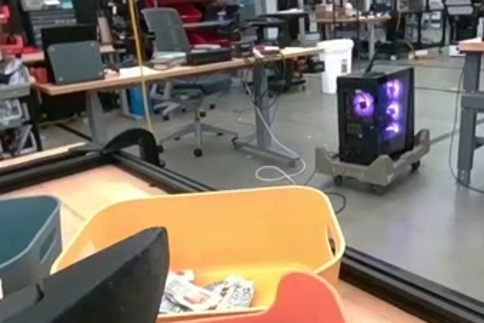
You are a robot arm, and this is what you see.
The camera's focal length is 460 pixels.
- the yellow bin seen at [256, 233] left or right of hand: Left
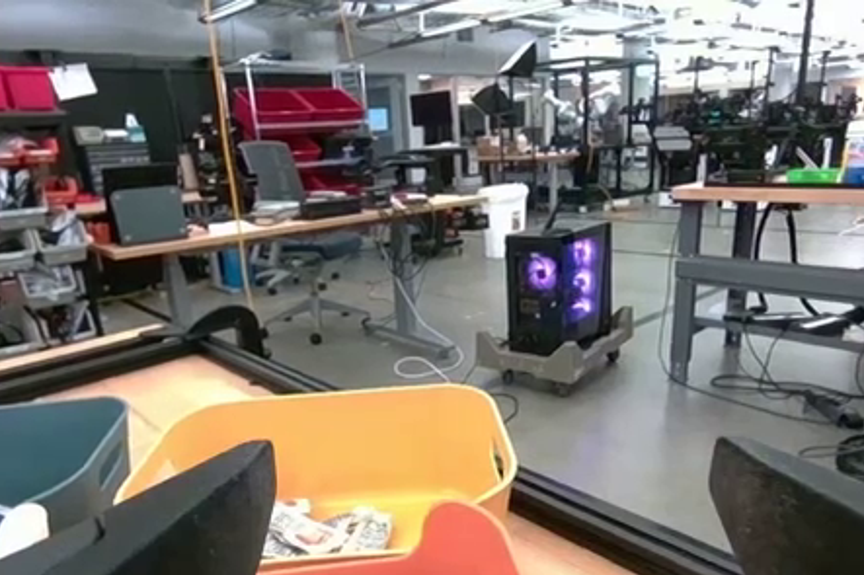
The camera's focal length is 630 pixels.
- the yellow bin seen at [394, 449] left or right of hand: Left
